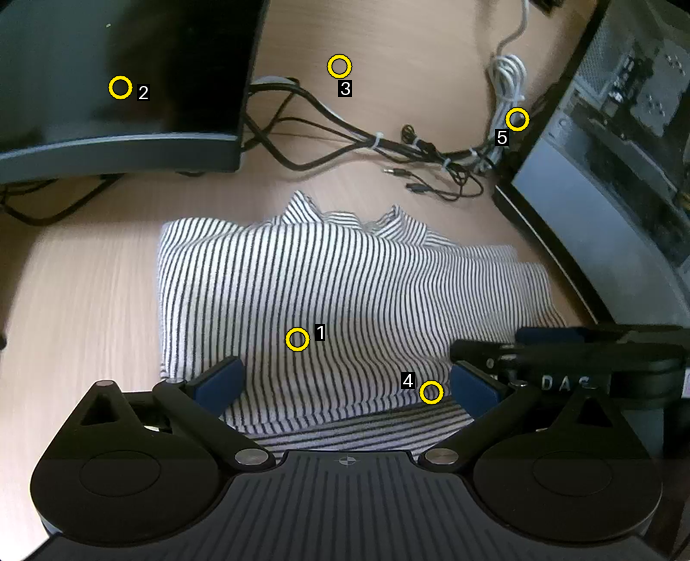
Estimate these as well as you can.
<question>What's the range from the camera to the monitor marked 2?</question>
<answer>Its depth is about 9.4 cm.</answer>
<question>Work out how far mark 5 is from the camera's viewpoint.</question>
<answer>It's about 37.0 cm away.</answer>
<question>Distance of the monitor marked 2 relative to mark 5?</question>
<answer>Just about 46.8 cm.</answer>
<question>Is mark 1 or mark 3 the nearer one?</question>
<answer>Should be mark 1.</answer>
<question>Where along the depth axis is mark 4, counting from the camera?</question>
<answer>Somewhere near 17.5 cm.</answer>
